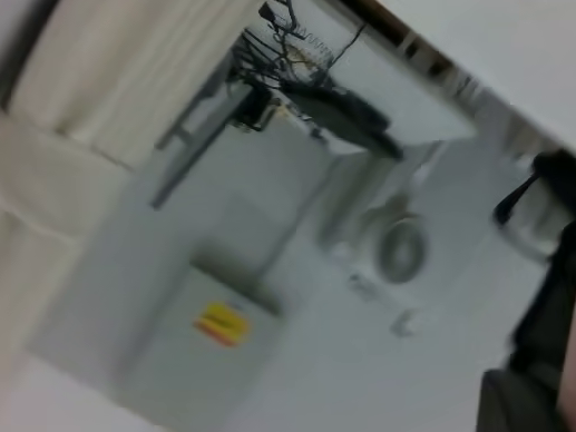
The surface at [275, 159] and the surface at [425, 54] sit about 1.7m from each other.
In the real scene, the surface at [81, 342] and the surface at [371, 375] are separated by 1.3m, point to point.
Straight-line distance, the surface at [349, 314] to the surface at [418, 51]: 1.8m.
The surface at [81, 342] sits 3.0m from the camera.
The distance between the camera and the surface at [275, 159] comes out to 2.8m.
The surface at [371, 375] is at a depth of 2.9m.
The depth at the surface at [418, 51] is 1.2m.
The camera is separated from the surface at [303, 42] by 1.4m.
